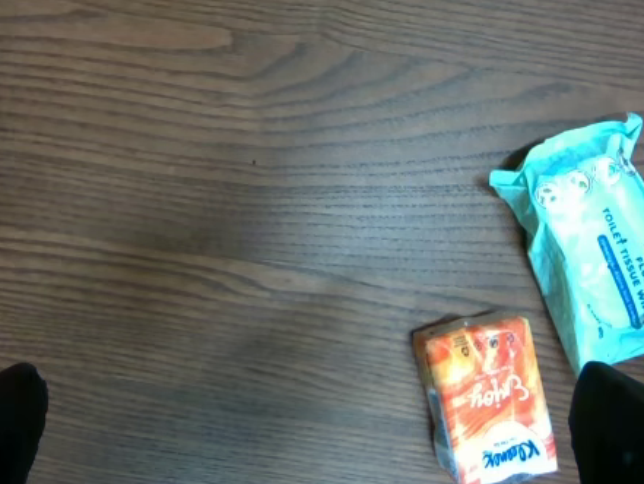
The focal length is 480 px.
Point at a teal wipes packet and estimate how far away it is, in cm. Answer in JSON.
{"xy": [621, 281], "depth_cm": 22.5}
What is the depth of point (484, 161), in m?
0.255
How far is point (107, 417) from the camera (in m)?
0.249
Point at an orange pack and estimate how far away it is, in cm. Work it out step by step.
Location: (475, 351)
Endpoints: (432, 411), (540, 389)
Apparent size = √((540 − 432)² + (411 − 389)²) = 110 px
Real size ≈ 5.1 cm
Distance from the camera = focal length × real size / apparent size = 480 × 5.1 / 110 = 22.3 cm
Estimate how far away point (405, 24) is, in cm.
25.6
